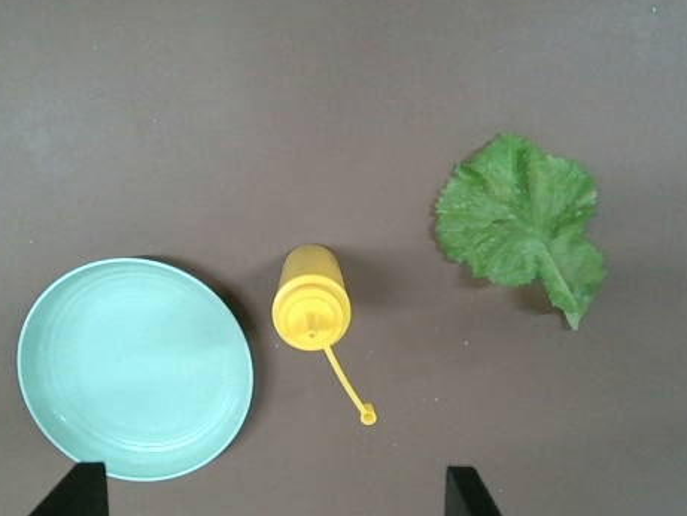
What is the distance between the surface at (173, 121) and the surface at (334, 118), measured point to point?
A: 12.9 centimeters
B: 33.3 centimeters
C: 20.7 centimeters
A
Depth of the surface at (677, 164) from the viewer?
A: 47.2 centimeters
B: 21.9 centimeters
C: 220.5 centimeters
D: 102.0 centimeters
A
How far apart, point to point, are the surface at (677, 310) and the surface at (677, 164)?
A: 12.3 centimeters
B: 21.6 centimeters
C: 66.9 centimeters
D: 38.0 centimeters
A
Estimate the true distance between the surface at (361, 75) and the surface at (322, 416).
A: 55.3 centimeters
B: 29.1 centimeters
B
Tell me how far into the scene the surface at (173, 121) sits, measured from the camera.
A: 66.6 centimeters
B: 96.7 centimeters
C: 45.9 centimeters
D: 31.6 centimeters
C
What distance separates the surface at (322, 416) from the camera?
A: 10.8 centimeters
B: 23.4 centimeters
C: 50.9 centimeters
C
